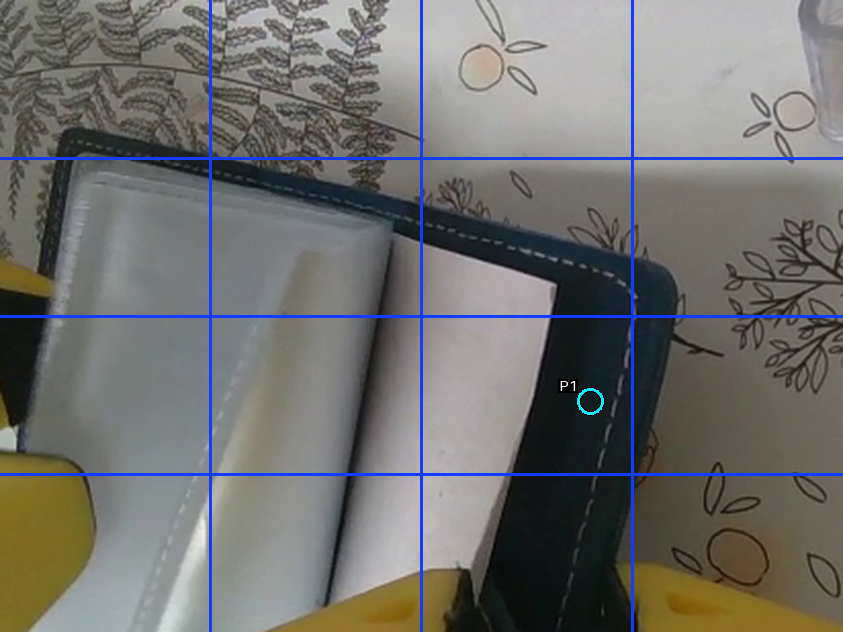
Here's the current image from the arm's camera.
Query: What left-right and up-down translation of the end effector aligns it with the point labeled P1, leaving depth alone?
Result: 0.6 centimetres right and 2.3 centimetres up.
